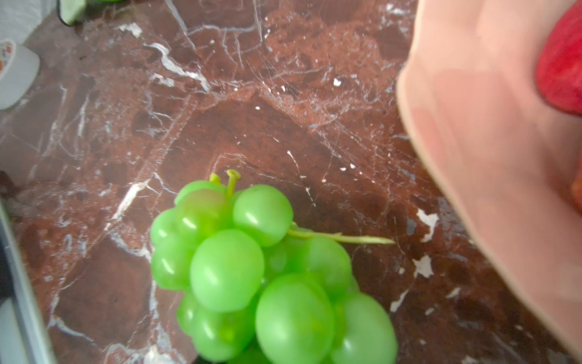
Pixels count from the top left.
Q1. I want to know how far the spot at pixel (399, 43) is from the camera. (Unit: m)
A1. about 0.151 m

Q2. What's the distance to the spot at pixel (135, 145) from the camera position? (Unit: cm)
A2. about 19.6 cm

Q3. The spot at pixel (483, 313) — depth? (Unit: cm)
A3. about 10.0 cm

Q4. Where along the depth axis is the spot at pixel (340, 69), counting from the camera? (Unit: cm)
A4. about 15.9 cm

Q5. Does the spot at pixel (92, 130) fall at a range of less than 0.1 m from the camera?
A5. no

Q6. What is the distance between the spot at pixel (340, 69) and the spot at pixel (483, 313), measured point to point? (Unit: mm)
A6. about 162 mm

